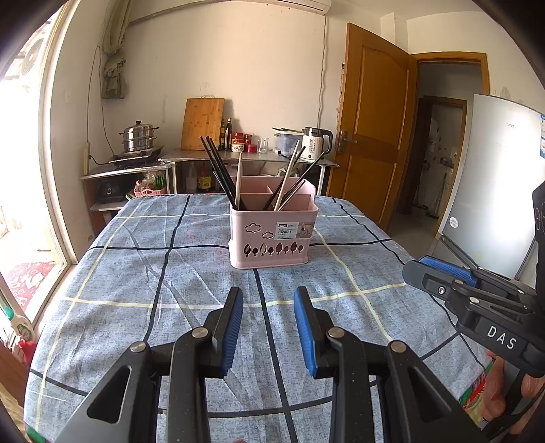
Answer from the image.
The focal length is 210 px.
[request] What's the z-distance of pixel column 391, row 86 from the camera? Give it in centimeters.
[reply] That's 116.1 centimeters.
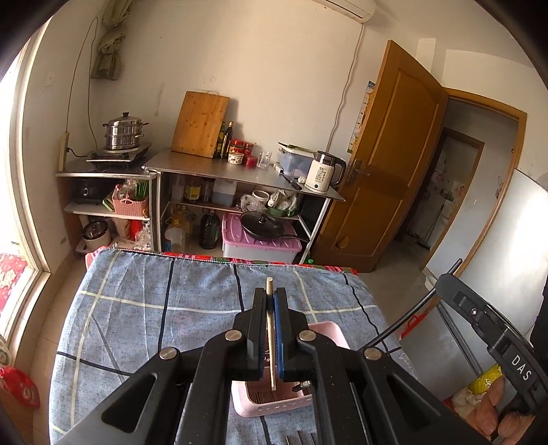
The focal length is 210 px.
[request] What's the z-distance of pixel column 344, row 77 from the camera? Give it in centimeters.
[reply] That's 119.1 centimeters.
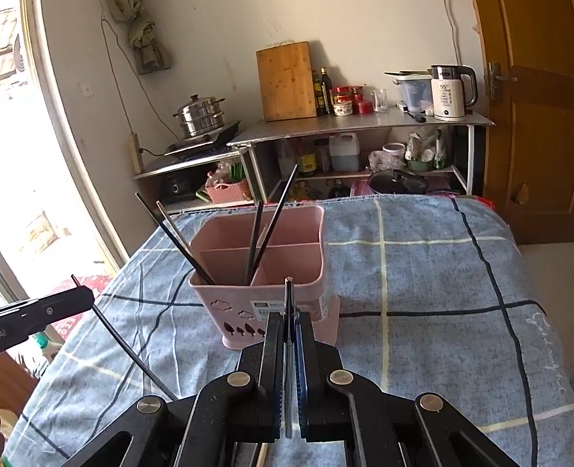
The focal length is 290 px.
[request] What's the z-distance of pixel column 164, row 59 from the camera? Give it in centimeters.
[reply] That's 152.0 centimeters.
